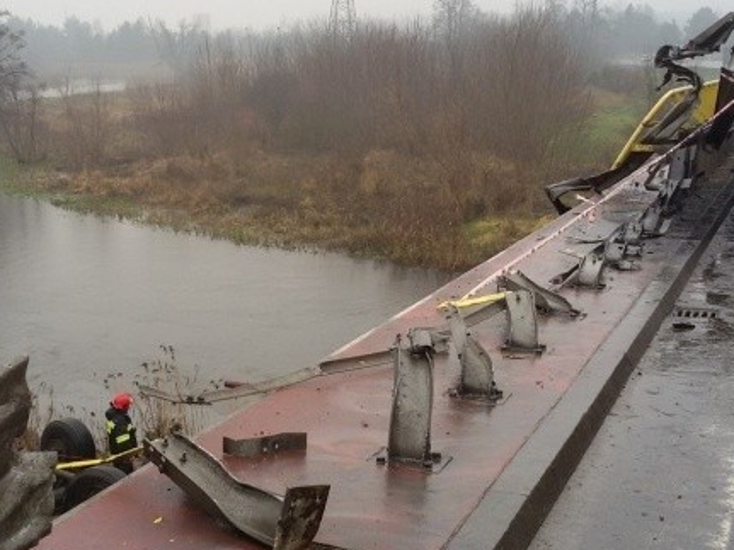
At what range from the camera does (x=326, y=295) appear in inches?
969

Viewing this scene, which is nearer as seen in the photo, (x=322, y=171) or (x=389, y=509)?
(x=389, y=509)

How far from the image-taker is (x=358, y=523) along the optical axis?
482 centimetres

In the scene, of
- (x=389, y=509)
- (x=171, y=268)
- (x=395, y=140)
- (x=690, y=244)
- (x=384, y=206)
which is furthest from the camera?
(x=395, y=140)

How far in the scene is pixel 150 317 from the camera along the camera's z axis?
896 inches

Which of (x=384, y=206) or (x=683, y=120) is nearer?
(x=683, y=120)

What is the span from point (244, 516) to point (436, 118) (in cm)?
3444

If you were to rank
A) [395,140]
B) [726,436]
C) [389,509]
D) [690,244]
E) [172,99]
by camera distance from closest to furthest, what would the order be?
[389,509], [726,436], [690,244], [395,140], [172,99]

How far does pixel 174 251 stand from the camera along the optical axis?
1194 inches

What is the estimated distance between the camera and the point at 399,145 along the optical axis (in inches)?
1543

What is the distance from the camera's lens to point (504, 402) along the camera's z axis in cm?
641

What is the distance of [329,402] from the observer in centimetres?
651

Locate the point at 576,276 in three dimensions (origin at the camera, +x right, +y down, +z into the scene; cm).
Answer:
(161, 1, 922)

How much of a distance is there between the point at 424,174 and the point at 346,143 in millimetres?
7100

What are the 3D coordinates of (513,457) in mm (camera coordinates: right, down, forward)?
(683, 853, 5582)

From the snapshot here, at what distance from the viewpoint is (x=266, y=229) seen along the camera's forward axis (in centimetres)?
3256

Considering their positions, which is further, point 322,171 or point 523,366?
point 322,171

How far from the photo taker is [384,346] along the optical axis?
25.4 feet

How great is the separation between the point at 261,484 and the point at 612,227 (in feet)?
23.0

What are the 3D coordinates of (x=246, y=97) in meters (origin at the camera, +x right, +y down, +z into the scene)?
(-5.01, -7.34, 48.81)

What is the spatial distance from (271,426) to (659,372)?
2.65 m

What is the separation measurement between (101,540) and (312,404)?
2.07 metres

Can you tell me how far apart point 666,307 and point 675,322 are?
0.27 meters
